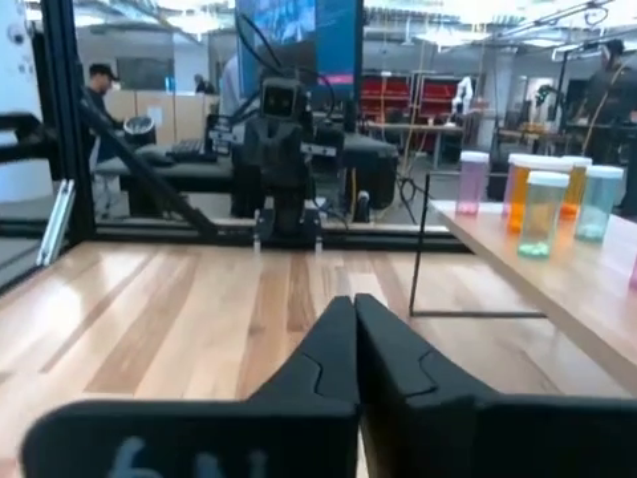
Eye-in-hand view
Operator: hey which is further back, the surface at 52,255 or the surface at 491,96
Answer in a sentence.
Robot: The surface at 491,96 is more distant.
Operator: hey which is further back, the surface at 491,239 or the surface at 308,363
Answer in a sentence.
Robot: The surface at 491,239 is more distant.
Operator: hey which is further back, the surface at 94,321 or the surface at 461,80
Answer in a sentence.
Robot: The surface at 461,80 is more distant.
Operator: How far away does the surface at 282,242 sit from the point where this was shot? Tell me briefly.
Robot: Around 753 mm.
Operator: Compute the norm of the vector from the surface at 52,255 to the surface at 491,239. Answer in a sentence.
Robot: They're about 630 mm apart.
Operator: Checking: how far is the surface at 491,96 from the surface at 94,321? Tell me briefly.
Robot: Close to 4773 mm.
